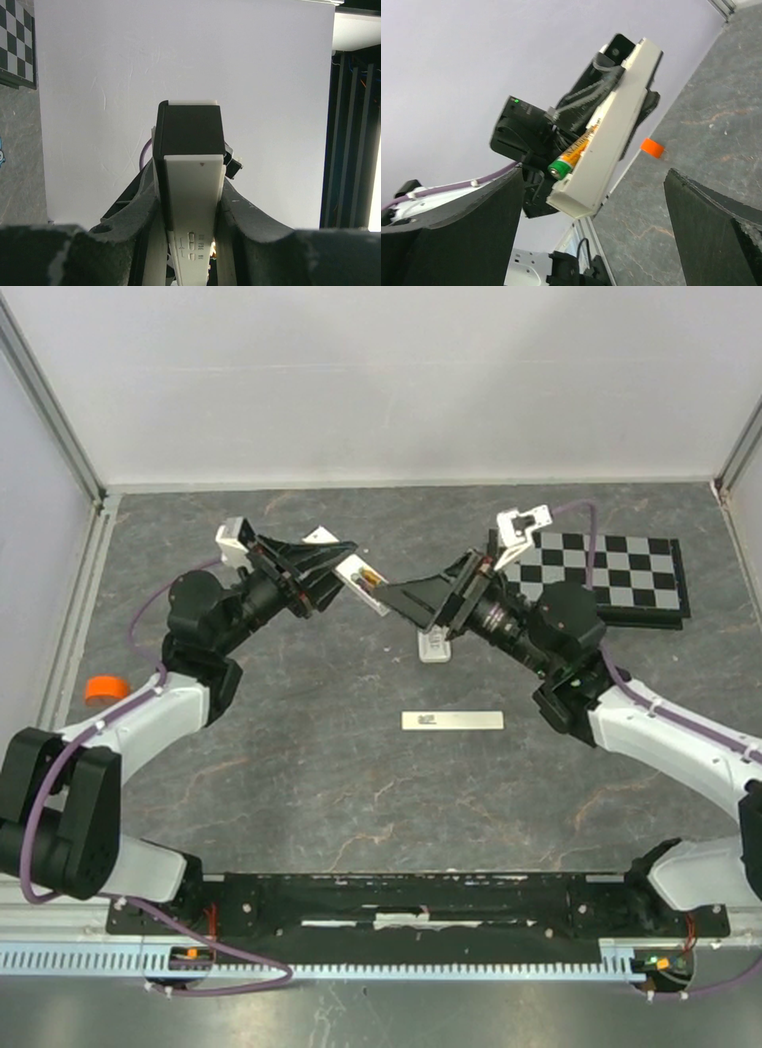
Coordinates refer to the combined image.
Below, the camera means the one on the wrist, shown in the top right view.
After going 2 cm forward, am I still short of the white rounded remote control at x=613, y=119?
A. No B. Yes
B
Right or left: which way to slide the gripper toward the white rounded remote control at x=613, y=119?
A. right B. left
A
